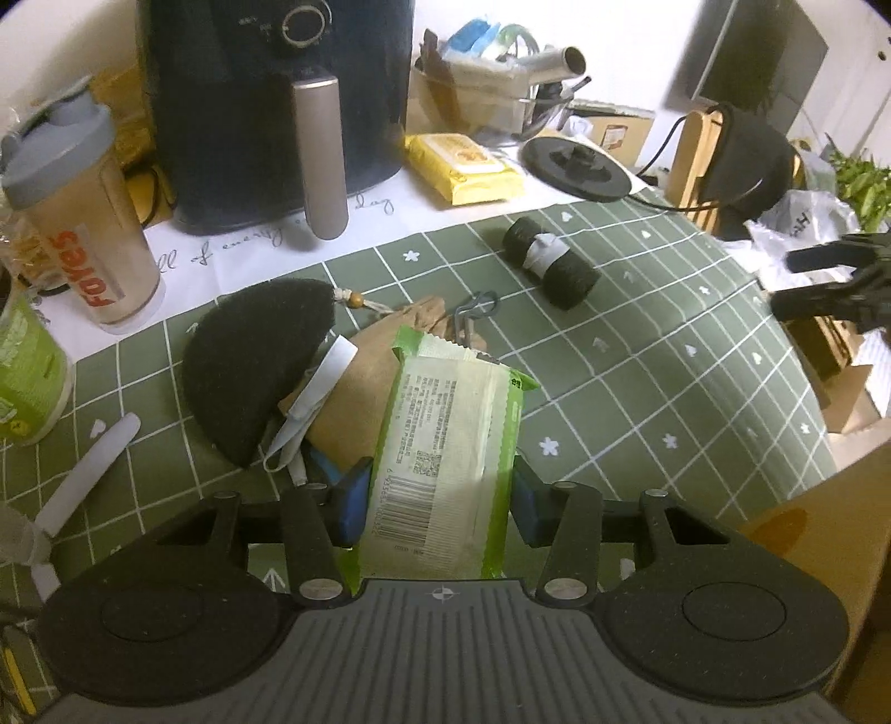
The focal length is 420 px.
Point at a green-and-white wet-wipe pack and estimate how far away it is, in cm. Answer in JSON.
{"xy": [440, 481], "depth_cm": 13.1}
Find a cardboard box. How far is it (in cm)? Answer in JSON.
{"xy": [620, 131], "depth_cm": 87.9}
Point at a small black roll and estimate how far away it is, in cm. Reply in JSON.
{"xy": [571, 277], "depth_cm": 32.5}
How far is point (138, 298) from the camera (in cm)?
25.8
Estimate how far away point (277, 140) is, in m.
0.274
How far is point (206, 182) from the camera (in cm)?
28.0
